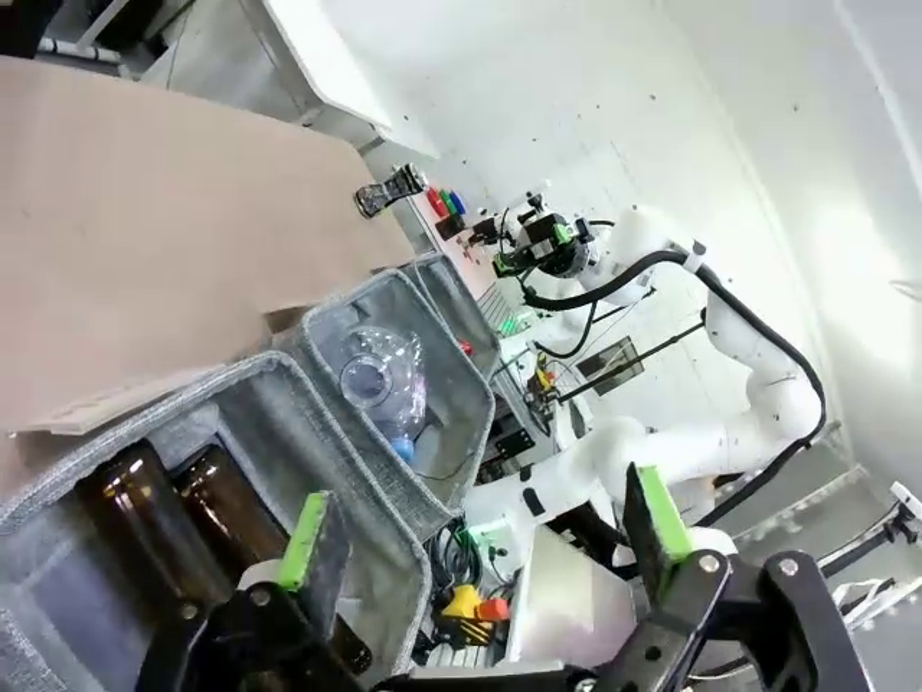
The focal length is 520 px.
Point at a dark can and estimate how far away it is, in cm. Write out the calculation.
Location: (391, 192)
Opposite edges: (358, 206), (422, 173)
Apparent size = sqrt((422 - 358)**2 + (206 - 173)**2) = 72 px
Actual size ~ 13.0 cm
Distance from the camera = focal length * actual size / apparent size = 520 * 13.0 / 72 = 93.9 cm
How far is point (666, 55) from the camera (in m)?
2.840
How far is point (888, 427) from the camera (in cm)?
255.1
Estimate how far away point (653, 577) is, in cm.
11.1
